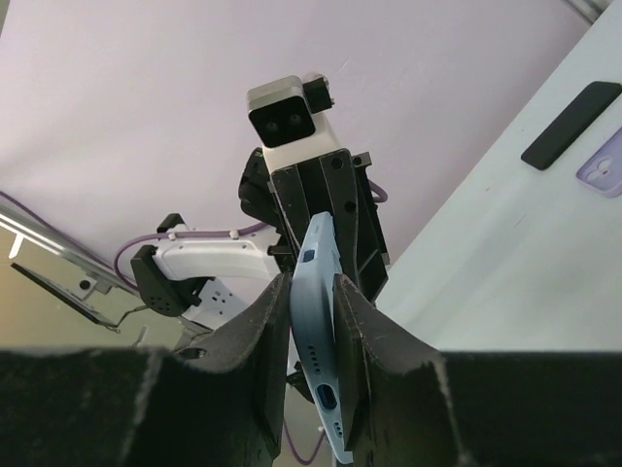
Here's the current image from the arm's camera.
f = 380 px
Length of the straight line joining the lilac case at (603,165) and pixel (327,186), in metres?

That's roughly 0.406 m.

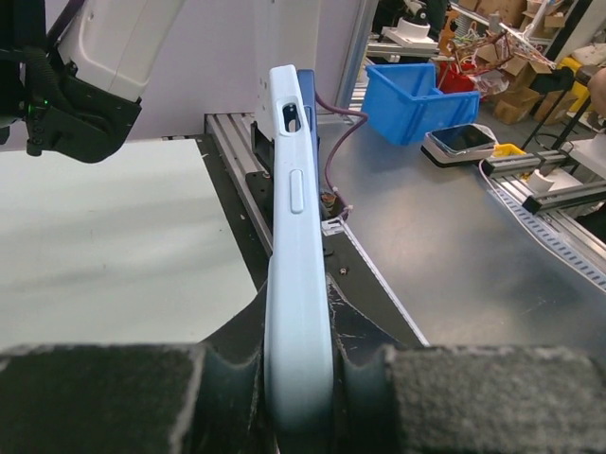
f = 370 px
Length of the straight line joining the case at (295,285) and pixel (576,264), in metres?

That's roughly 0.705 m.

